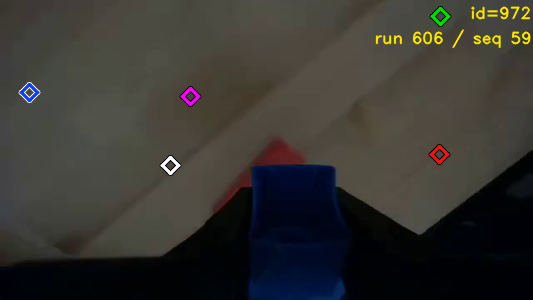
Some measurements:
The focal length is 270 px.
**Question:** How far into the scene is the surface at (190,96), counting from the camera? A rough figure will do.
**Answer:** 0.18m.

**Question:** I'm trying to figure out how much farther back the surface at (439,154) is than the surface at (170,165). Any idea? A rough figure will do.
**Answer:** 0.04m.

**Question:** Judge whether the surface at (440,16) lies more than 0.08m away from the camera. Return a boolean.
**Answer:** True

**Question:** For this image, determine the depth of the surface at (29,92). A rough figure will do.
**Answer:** 0.16m.

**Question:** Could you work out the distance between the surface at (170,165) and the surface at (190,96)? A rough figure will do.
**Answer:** 0.05m.

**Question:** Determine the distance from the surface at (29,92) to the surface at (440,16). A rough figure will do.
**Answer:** 0.27m.

